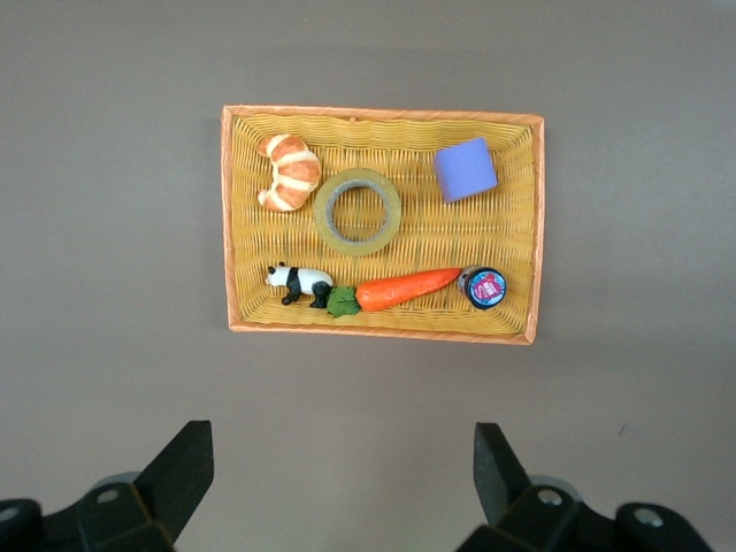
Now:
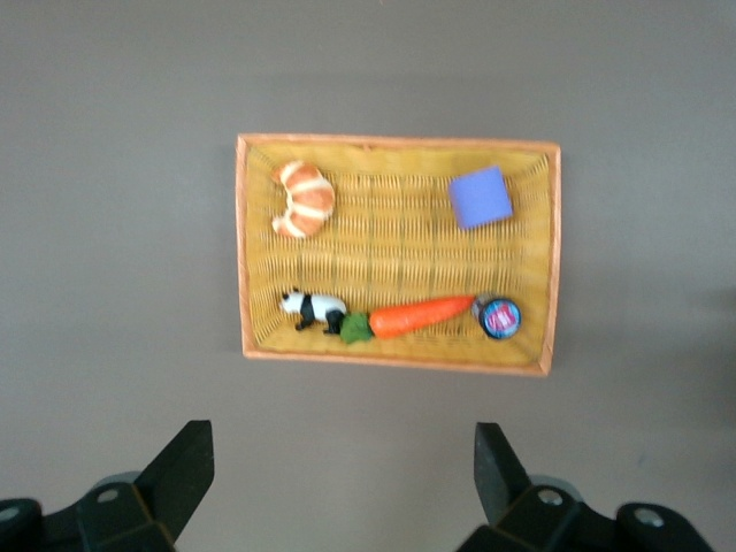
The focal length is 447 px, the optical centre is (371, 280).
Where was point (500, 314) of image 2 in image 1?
[486, 284]
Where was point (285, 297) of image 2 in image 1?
[271, 271]
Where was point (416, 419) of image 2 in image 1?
[403, 392]
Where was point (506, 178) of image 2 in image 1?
[491, 151]
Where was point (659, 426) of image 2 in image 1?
[639, 395]
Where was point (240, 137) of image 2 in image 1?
[226, 108]
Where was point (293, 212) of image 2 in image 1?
[279, 184]
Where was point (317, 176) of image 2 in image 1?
[304, 148]
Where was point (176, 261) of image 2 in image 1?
[160, 236]
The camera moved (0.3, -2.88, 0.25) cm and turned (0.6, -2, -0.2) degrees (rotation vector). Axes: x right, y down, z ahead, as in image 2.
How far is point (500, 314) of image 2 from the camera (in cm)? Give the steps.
Match in image 1: (486, 284)
Lens distortion: small
Corrected for the turn = (486, 284) rotated by (-0.6, 2, 0.2) degrees = (503, 289)
Parallax in y = 289 − 314 = -25 px
Pixels from centre = 289 − 280 = 9 px
Depth = (focal length × move down − pixels from centre × move ahead) ÷ parallax = (447 × (-2.88) − 9 × 0.25) ÷ (-25) = (-1287.36 − 2.25) ÷ (-25) = -1289.61 ÷ (-25) = 51.6 cm
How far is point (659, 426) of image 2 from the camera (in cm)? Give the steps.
Match in image 1: (639, 395)
Lens distortion: small
Corrected for the turn = (639, 395) rotated by (-0.6, 2, 0.2) degrees = (661, 404)
Parallax in y = 404 − 426 = -22 px
Pixels from centre = 404 − 280 = 124 px
Depth = (focal length × move down − pixels from centre × move ahead) ÷ parallax = (447 × (-2.88) − 124 × 0.25) ÷ (-22) = (-1287.36 − 31) ÷ (-22) = -1318.36 ÷ (-22) = 59.9 cm
